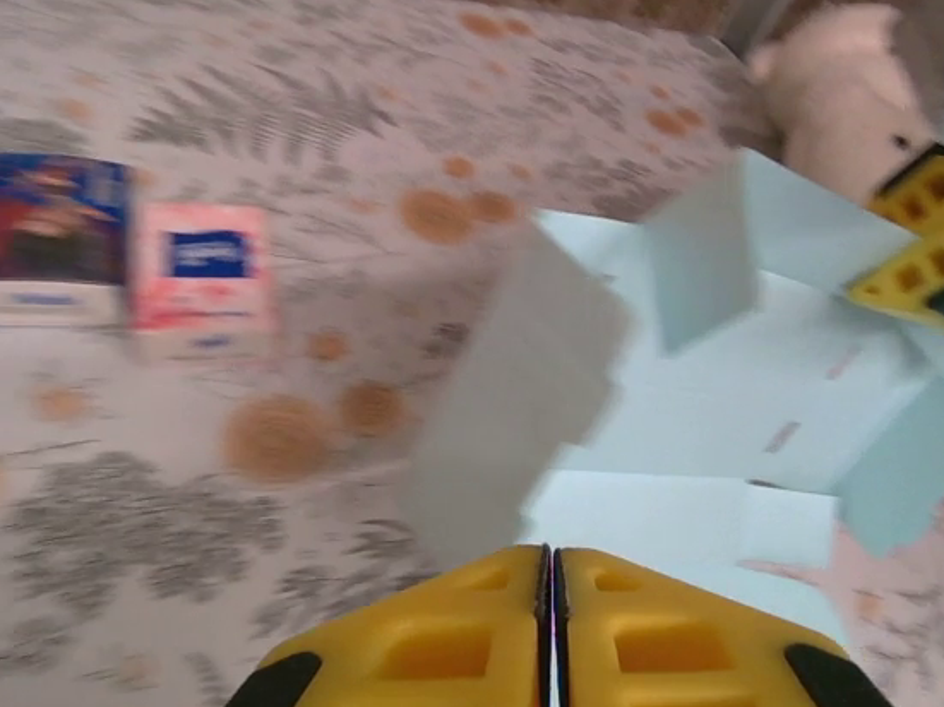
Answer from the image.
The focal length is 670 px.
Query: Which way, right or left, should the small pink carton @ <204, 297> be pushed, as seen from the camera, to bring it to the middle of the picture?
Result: right
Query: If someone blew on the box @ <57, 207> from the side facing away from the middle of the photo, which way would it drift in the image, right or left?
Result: right
